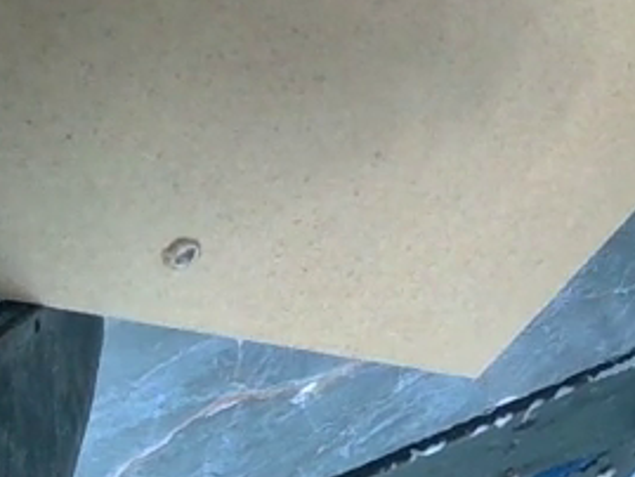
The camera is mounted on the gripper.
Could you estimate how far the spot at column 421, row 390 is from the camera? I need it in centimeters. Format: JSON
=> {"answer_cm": 26.5}
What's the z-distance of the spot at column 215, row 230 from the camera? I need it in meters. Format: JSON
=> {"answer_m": 0.145}
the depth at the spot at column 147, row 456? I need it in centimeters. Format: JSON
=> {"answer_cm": 20.1}
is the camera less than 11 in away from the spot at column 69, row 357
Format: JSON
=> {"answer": true}
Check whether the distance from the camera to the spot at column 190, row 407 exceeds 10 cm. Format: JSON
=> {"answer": true}
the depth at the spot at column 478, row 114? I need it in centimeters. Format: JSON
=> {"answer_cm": 15.6}
